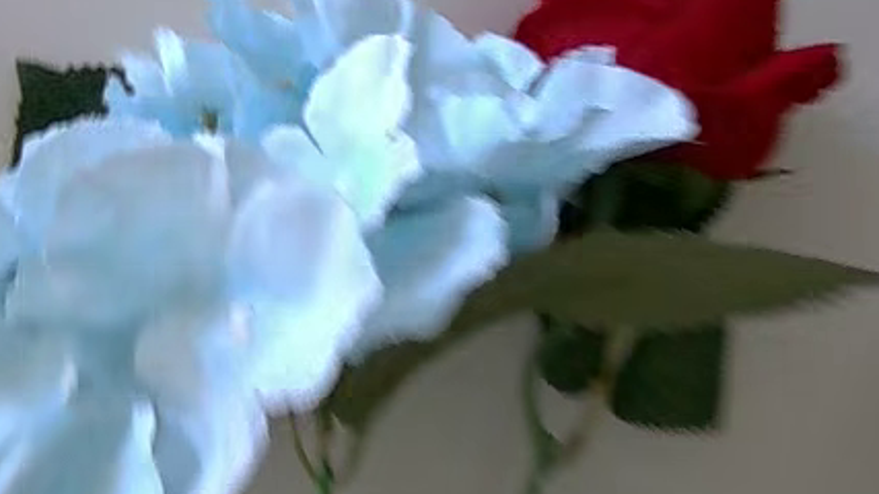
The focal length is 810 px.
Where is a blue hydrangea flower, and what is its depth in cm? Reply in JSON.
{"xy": [106, 336], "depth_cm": 13.6}
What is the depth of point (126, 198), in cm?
12.8
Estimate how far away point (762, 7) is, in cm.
19.0
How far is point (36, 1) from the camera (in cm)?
22.5
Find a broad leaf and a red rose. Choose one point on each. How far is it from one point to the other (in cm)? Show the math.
Broad leaf: pixel (657, 381), depth ≈ 21.4 cm
Red rose: pixel (702, 15), depth ≈ 18.6 cm
Gap across the image ≈ 8.9 cm
Depth gap = 21.4 - 18.6 = 2.8 cm
Total distance = sqrt(gap across the image^2 + depth gap^2) = sqrt(8.9^2 + 2.8^2) = 9.3 cm
